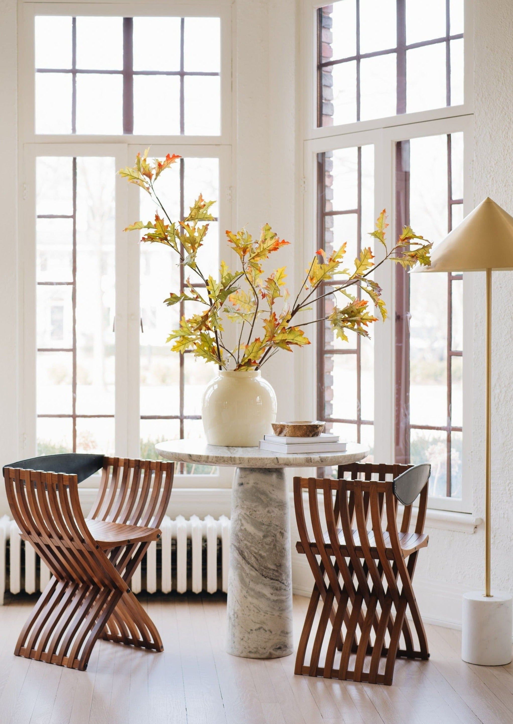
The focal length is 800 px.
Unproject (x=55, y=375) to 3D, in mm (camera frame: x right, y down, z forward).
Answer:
(-1178, 77, 4707)

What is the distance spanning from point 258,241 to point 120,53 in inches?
75.4

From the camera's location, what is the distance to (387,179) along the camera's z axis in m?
4.29

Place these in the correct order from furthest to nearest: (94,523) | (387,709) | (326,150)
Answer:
(326,150)
(94,523)
(387,709)

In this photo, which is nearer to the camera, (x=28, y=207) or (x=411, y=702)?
(x=411, y=702)

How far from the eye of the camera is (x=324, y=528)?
4.49 m

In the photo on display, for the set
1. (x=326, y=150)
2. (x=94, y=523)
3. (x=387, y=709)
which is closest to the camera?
(x=387, y=709)

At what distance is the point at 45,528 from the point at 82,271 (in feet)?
5.93

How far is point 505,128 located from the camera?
12.6 feet

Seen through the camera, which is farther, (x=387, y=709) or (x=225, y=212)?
(x=225, y=212)

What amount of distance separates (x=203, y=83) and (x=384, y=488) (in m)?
2.83

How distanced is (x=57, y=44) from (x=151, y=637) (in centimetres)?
336

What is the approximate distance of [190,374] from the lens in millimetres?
4742

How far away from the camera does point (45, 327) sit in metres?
4.70

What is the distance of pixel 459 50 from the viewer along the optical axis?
13.4 feet

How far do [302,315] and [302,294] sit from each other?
124 mm

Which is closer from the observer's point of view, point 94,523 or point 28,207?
point 94,523

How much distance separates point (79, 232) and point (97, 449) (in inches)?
50.1

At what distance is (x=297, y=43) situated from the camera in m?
4.56

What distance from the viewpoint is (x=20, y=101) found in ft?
15.3

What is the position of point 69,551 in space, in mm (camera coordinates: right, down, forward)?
(-791, 801, 3406)

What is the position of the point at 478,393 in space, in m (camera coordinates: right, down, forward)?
(1.10, 0.16, 3.97)

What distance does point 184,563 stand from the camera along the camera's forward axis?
14.3 feet
